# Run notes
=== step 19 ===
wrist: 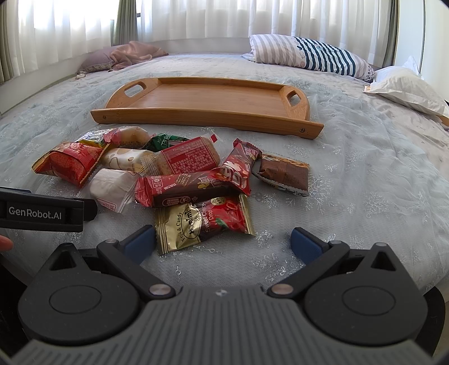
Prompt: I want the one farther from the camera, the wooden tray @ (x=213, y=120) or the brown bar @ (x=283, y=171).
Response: The wooden tray, by depth.

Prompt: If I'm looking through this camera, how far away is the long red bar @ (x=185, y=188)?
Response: Its depth is about 6.4 inches.

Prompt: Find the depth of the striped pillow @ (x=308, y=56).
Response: It's roughly 41.3 inches from the lens.

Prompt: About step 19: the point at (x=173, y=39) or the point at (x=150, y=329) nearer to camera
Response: The point at (x=150, y=329).

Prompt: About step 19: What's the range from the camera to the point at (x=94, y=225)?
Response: I'd estimate 5.7 inches.

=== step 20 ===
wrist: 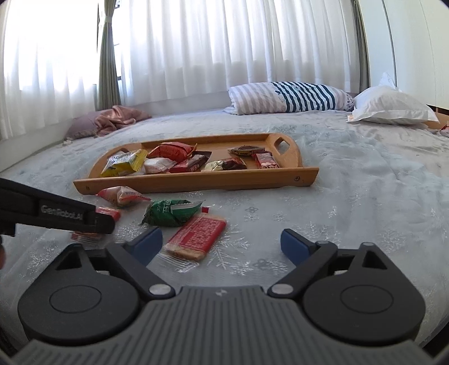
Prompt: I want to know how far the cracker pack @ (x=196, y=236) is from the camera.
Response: 6.8 inches, roughly.

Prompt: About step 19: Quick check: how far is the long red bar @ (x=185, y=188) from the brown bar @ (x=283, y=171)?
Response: Around 3.4 inches.

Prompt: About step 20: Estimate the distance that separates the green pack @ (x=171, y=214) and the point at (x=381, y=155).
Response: Close to 16.9 inches.

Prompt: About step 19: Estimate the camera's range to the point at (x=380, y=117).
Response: Depth: 16.3 inches.

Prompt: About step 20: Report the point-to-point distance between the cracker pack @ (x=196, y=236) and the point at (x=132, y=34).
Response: 78.2 inches or so.

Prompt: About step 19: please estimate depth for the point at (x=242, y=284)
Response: Roughly 4.6 inches from the viewpoint.

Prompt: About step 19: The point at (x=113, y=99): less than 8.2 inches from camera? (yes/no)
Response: No.

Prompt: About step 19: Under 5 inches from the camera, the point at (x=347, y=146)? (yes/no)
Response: No.

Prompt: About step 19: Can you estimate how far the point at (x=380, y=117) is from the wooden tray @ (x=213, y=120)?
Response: My estimate is 17.7 inches.

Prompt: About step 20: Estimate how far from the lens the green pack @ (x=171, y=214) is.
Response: The green pack @ (x=171, y=214) sits about 7.4 inches away.

